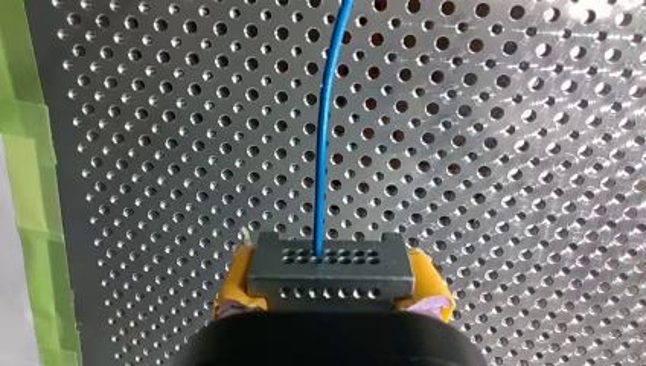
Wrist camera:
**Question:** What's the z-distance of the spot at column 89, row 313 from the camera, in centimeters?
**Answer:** 40.8

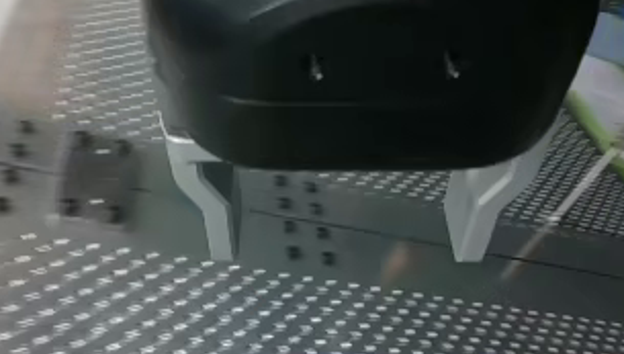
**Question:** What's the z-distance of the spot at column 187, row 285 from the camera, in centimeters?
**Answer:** 42.2

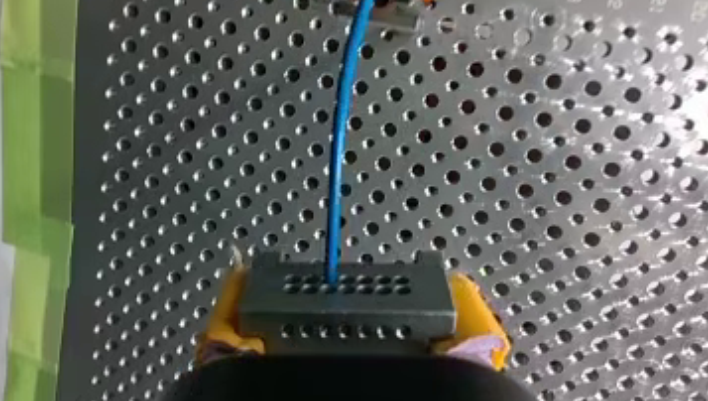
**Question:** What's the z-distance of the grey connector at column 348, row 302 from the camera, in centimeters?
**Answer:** 11.5

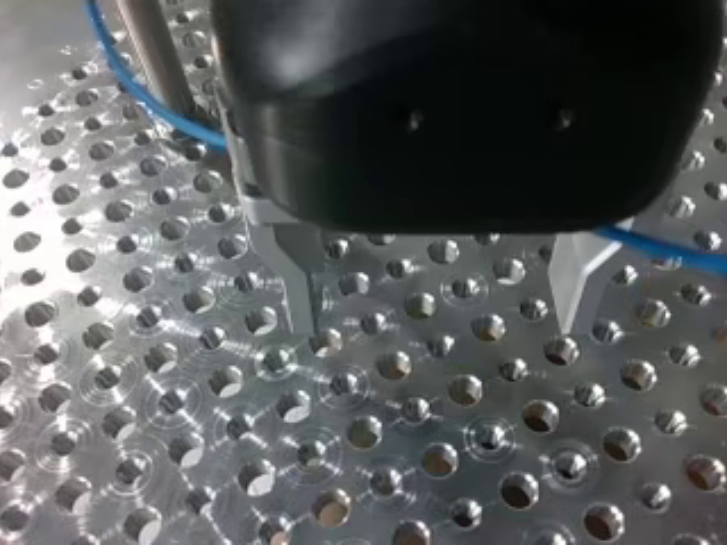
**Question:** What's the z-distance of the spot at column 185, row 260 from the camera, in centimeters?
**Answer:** 21.1

